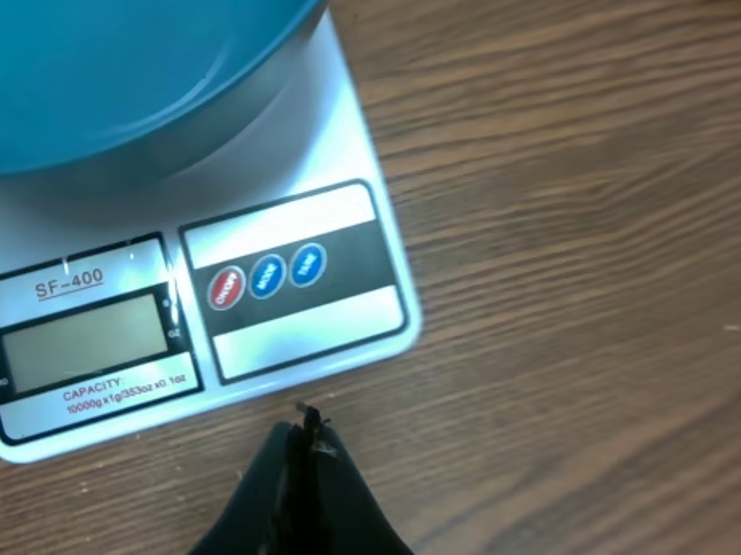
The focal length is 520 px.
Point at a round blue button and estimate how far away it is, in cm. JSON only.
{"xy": [311, 256], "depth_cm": 18.2}
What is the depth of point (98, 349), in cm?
17.5
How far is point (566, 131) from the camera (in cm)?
21.5
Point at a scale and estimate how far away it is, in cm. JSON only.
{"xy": [159, 300], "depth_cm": 17.8}
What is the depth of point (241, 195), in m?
0.182
